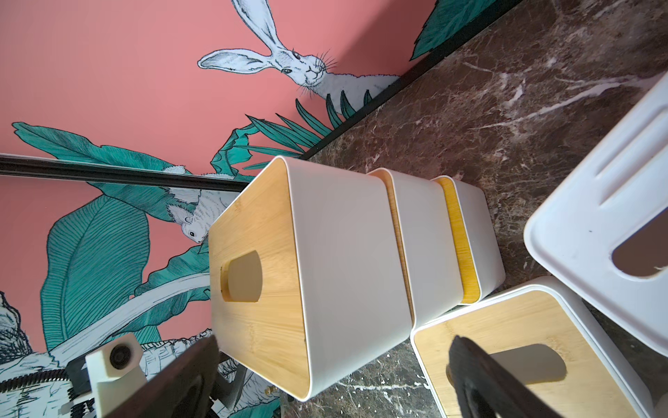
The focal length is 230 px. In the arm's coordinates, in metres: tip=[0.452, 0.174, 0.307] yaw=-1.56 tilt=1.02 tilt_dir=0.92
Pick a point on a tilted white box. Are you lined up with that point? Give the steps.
Tilted white box: pixel (607, 217)
Going straight down, the gripper lands at: (526, 278)
Error right in the image ≈ 0.069 m
Error up in the image ≈ 0.058 m
Image right, in the arm's axes = (cos(yaw), sin(yaw)) = (cos(-1.56), sin(-1.56)) = (0.011, -1.000)
Image up, in the arm's axes = (-sin(yaw), cos(yaw)) = (1.000, 0.011)
Move = error right × image right + error up × image up = 0.069 × (0.011, -1.000) + 0.058 × (1.000, 0.011) = (0.059, -0.068) m
New position = tip + move = (0.452, 0.174) + (0.059, -0.068) = (0.511, 0.106) m
Distance to move = √(0.059² + (-0.068)²) = 0.090 m
Lined up (within 0.02 m)? 0.090 ≥ 0.02, so no
